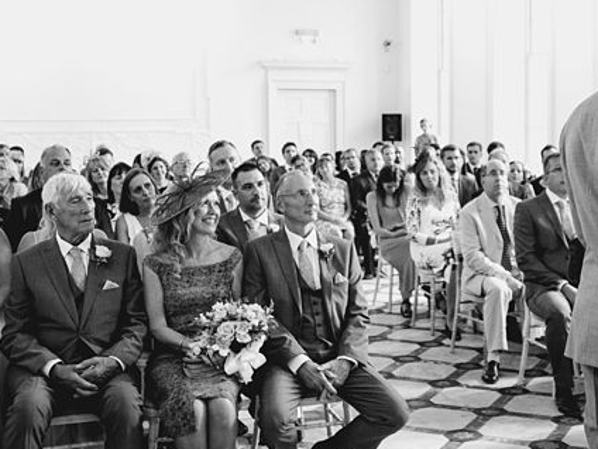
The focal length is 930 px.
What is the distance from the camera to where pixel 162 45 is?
609 inches

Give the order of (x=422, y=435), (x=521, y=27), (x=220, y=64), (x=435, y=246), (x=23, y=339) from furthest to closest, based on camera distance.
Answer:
(x=220, y=64), (x=521, y=27), (x=435, y=246), (x=422, y=435), (x=23, y=339)

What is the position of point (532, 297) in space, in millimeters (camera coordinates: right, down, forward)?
(1419, 443, 5572)

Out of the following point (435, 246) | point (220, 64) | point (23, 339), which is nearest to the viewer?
point (23, 339)

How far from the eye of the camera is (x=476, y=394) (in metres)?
5.71

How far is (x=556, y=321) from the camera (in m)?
5.37

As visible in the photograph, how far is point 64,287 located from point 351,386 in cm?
130

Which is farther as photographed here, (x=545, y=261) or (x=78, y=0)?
(x=78, y=0)

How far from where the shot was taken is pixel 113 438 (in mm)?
3844

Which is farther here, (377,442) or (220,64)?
(220,64)

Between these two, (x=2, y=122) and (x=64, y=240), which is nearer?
(x=64, y=240)

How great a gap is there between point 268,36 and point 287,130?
5.38ft

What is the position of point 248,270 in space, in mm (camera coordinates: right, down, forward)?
(-222, 206, 4294)

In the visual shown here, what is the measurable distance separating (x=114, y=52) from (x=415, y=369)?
33.9 feet

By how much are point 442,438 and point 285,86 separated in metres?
11.7

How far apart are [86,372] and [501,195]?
137 inches

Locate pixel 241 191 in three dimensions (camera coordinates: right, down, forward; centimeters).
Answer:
(-33, -20, 549)

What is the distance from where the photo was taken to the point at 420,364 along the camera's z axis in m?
6.55

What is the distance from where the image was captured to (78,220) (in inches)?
163

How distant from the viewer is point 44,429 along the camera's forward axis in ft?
12.5

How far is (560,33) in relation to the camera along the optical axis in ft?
36.5

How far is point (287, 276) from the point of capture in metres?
4.24

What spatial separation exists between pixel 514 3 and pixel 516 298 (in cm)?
766
